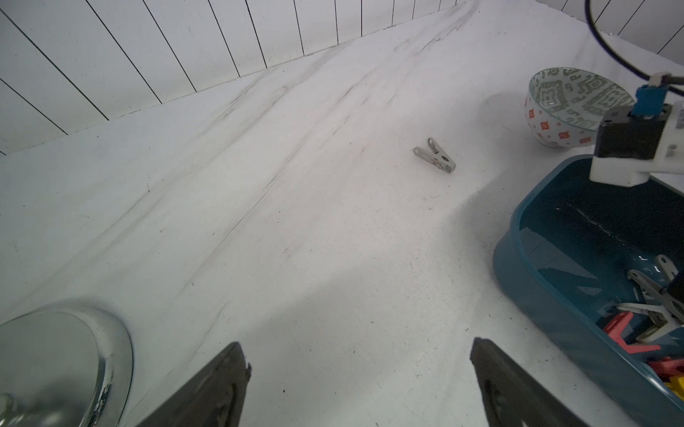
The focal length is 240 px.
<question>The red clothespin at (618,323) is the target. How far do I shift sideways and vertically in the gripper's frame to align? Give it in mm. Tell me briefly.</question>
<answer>Move 231 millimetres right and 86 millimetres down.</answer>
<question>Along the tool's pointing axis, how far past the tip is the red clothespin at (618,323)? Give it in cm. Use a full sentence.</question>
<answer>The fingertips would draw level with the red clothespin at (618,323) after a forward move of 8.3 centimetres.</answer>
